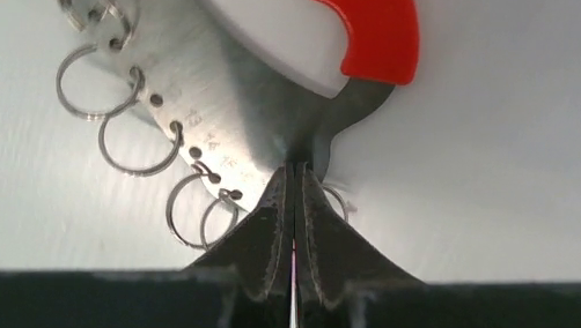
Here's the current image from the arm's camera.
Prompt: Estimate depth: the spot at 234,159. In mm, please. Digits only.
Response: 158

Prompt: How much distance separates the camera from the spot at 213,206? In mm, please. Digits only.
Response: 167

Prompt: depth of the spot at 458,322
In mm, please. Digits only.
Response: 32

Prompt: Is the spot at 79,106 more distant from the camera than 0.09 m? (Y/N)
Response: Y.

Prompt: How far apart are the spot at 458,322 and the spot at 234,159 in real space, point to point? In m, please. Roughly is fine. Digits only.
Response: 0.13

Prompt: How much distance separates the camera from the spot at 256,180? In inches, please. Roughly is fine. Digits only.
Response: 6

